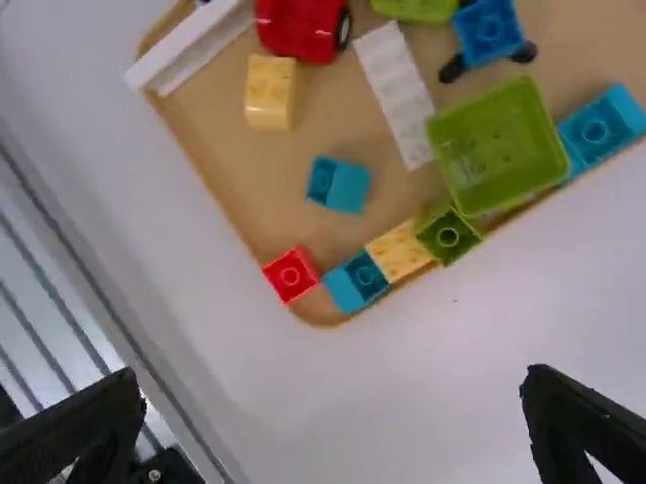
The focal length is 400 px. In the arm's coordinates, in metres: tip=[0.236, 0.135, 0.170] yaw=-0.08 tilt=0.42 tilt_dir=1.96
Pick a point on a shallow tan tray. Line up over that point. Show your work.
Shallow tan tray: at (254, 171)
Where the gripper would land: (385, 274)
Offset right in the image ≈ -0.101 m
Offset up in the image ≈ 0.074 m
Image right, in the arm's axes = (cos(yaw), sin(yaw)) = (cos(-0.08), sin(-0.08)) = (0.997, -0.080)
Image up, in the arm's axes = (-sin(yaw), cos(yaw)) = (0.080, 0.997)
Move = offset right * image right + offset up * image up = -0.101 * (0.997, -0.080) + 0.074 * (0.080, 0.997) = (-0.095, 0.082) m
Target = tip + move = (0.236, 0.135) + (-0.095, 0.082) = (0.141, 0.217) m
Distance to move = sqrt((-0.095)^2 + 0.082^2) = 0.125 m
Already lined up (within 0.02 m)? 0.125 >= 0.02, so no
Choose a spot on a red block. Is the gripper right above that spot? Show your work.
Red block: at (293, 274)
Where the gripper would land: (385, 274)
Offset right in the image ≈ -0.066 m
Offset up in the image ≈ -0.002 m
Image right, in the arm's axes = (cos(yaw), sin(yaw)) = (cos(-0.08), sin(-0.08)) = (0.997, -0.080)
Image up, in the arm's axes = (-sin(yaw), cos(yaw)) = (0.080, 0.997)
Move = offset right * image right + offset up * image up = -0.066 * (0.997, -0.080) + (-0.002) * (0.080, 0.997) = (-0.066, 0.003) m
Target = tip + move = (0.236, 0.135) + (-0.066, 0.003) = (0.170, 0.138) m
Distance to move = sqrt((-0.066)^2 + 0.003^2) = 0.066 m
Lined up (within 0.02 m)? 0.066 >= 0.02, so no
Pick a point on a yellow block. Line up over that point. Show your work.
Yellow block: at (273, 75)
Where the gripper would land: (385, 274)
Offset right in the image ≈ -0.077 m
Offset up in the image ≈ 0.137 m
Image right, in the arm's axes = (cos(yaw), sin(yaw)) = (cos(-0.08), sin(-0.08)) = (0.997, -0.080)
Image up, in the arm's axes = (-sin(yaw), cos(yaw)) = (0.080, 0.997)
Move = offset right * image right + offset up * image up = -0.077 * (0.997, -0.080) + 0.137 * (0.080, 0.997) = (-0.066, 0.143) m
Target = tip + move = (0.236, 0.135) + (-0.066, 0.143) = (0.170, 0.278) m
Distance to move = sqrt((-0.066)^2 + 0.143^2) = 0.157 m
Already lined up (within 0.02 m)? 0.157 >= 0.02, so no
